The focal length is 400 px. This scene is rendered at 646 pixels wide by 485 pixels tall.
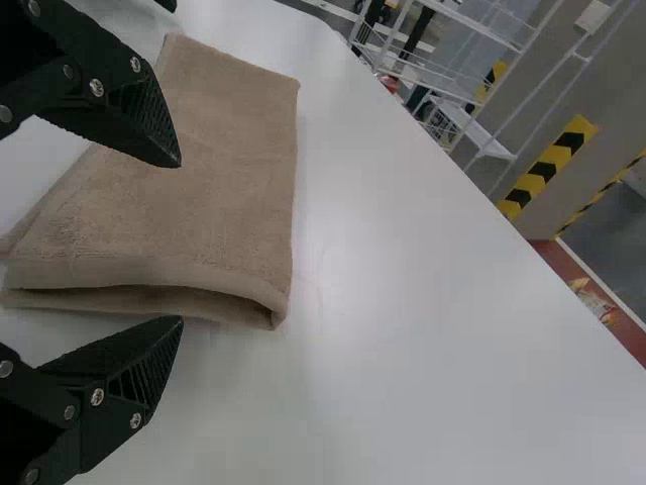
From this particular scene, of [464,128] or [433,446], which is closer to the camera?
[433,446]

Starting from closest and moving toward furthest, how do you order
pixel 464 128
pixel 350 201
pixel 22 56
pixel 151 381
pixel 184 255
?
pixel 22 56
pixel 151 381
pixel 184 255
pixel 350 201
pixel 464 128

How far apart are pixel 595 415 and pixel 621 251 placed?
3.736 meters

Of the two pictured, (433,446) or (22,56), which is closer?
(22,56)

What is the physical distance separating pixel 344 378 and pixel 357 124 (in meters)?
0.446

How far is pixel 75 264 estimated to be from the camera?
22.1 cm

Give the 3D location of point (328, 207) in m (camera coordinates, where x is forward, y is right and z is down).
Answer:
(0.423, 0.001, -0.034)

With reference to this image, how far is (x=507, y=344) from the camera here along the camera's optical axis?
0.378 meters

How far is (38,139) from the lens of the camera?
314 mm

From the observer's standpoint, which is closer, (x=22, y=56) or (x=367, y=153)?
(x=22, y=56)

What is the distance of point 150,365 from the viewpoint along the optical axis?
14.2 centimetres

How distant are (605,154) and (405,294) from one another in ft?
7.819

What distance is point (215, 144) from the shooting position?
14.70 inches

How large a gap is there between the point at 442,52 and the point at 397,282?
8.925ft

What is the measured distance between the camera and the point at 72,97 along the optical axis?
11.8cm

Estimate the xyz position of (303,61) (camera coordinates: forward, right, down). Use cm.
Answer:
(73.4, -4.5, -33.3)

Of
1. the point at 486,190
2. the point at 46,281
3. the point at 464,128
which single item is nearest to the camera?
the point at 46,281

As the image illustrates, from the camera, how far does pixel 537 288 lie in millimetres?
477

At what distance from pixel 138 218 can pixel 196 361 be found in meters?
0.105

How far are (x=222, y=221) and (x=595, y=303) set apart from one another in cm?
194.9

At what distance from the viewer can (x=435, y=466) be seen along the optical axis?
0.254 m

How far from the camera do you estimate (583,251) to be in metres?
2.967

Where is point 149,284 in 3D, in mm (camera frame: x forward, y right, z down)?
(227, -102, 25)
